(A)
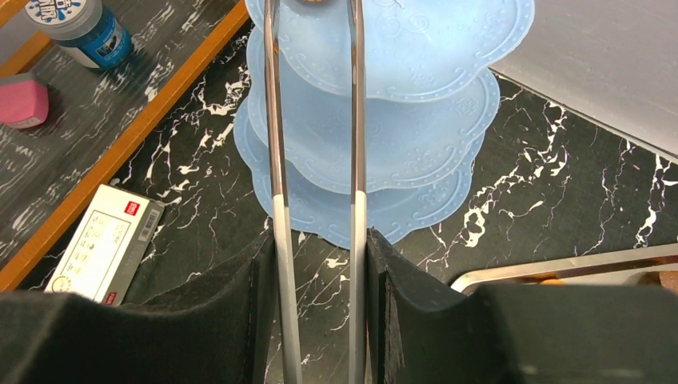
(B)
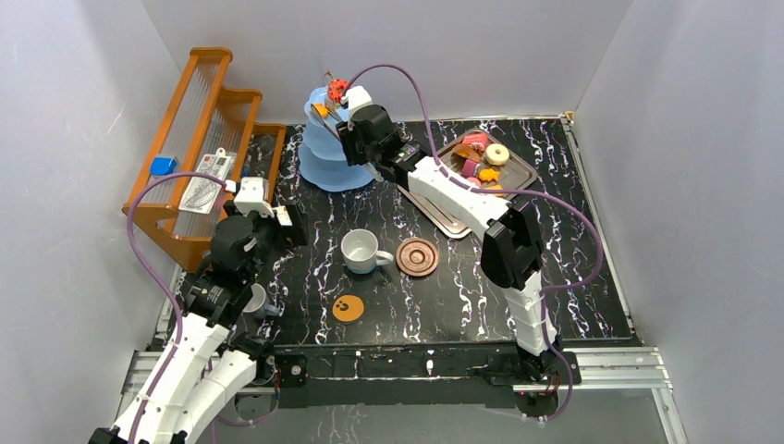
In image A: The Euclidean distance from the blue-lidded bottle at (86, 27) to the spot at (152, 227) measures 0.206 meters.
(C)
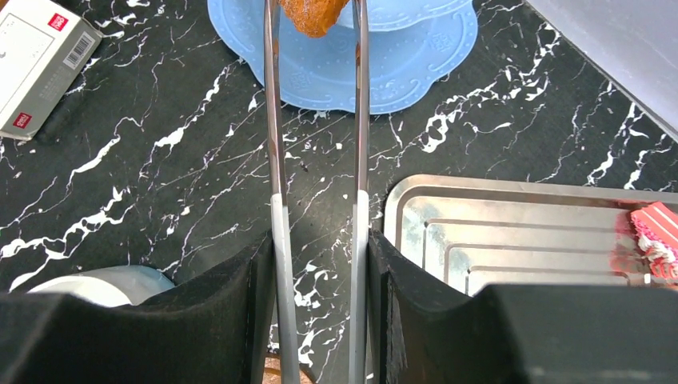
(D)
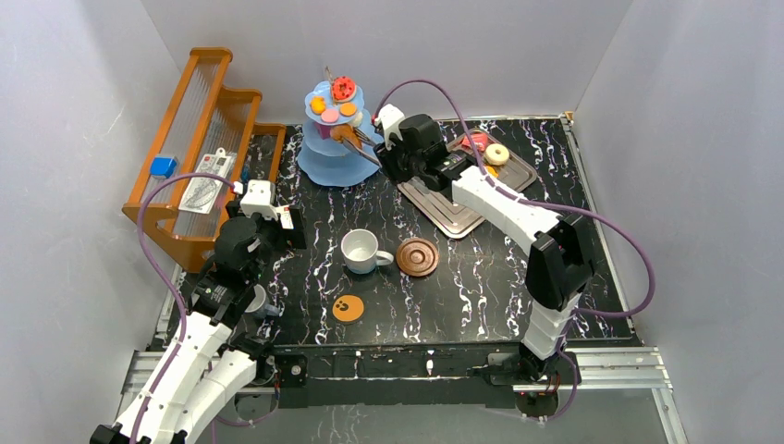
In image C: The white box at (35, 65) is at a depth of 0.277 meters.
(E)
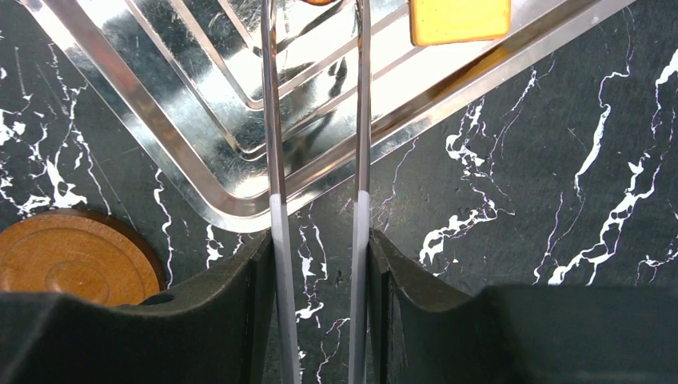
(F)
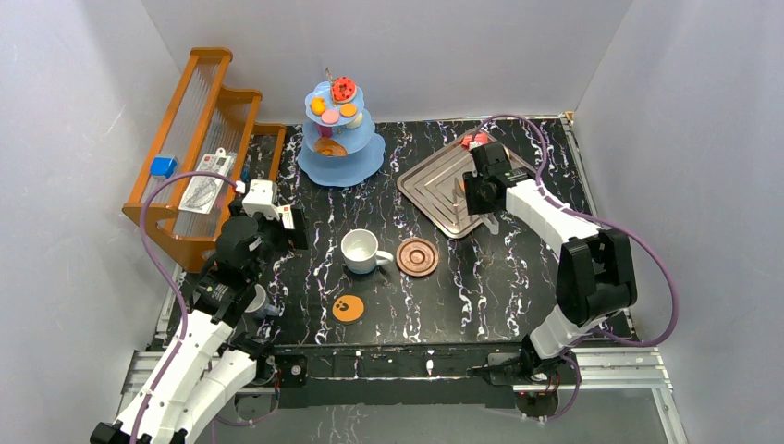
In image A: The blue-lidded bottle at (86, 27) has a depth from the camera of 0.337 meters.
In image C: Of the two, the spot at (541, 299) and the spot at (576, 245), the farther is the spot at (576, 245).
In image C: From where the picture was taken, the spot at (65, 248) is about 0.300 meters away.
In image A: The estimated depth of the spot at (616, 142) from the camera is 0.386 meters.
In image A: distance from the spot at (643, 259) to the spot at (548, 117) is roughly 0.175 meters
